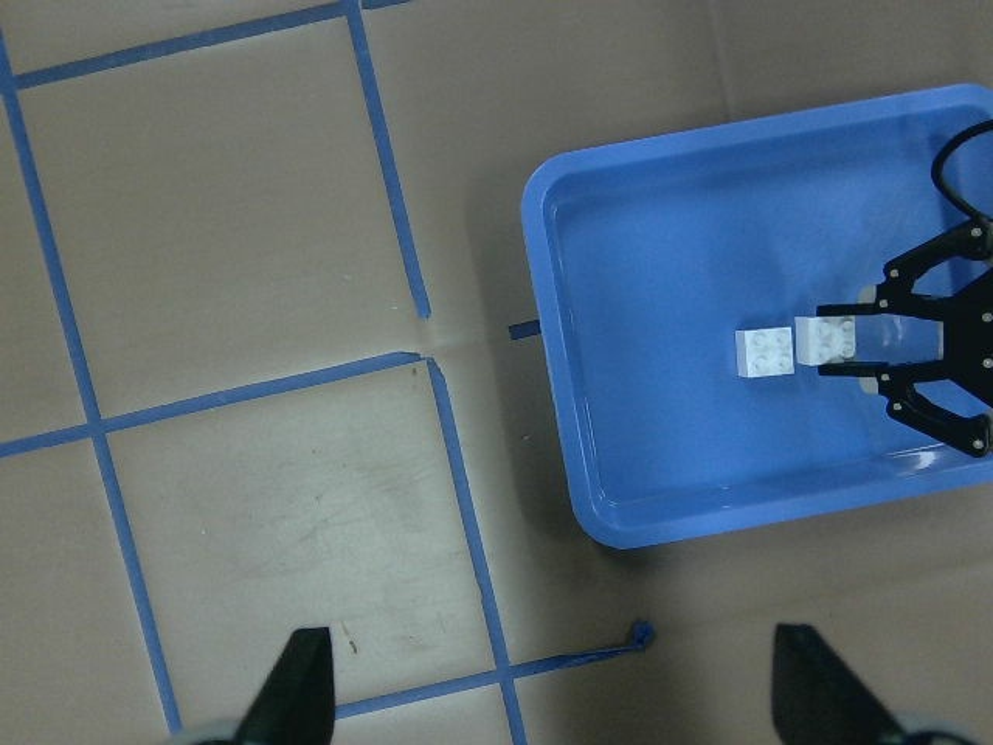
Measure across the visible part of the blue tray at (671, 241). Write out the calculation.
Physical size: about 26.4 cm
Opposite edges: (751, 122), (819, 513)
Apparent size = sqrt((819 - 751)^2 + (513 - 122)^2) = 397 px
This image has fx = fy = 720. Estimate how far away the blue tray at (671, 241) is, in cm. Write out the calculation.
Distance from the camera = focal length * physical size / apparent size = 720 * 26.4 / 397 = 47.9 cm
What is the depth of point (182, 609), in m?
0.51
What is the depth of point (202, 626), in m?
0.51
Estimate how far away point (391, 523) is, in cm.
51.0
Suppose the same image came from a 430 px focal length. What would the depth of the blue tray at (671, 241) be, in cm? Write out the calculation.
Distance from the camera = focal length * physical size / apparent size = 430 * 26.4 / 397 = 28.6 cm
